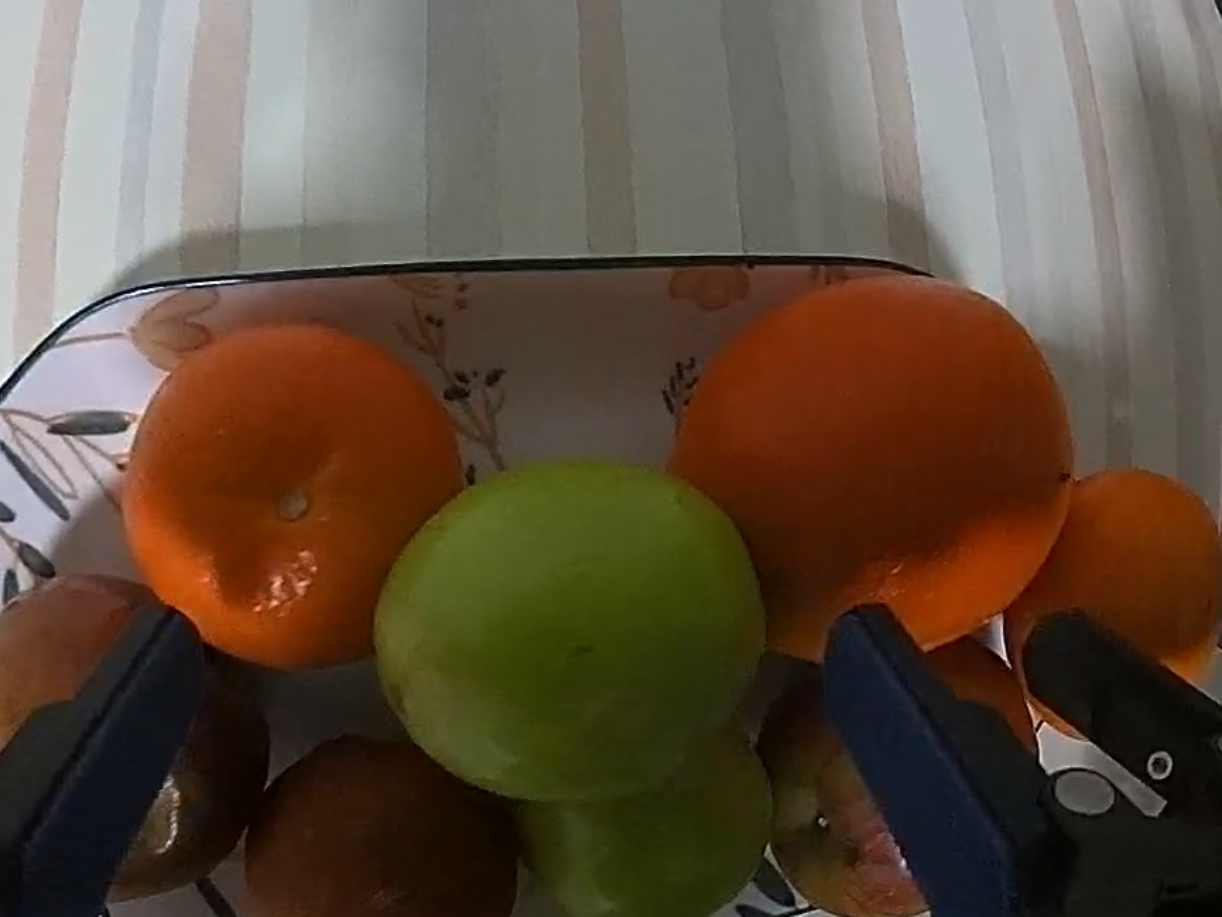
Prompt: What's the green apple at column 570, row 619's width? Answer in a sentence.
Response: The green apple at column 570, row 619 is roughly 56 millimetres across.

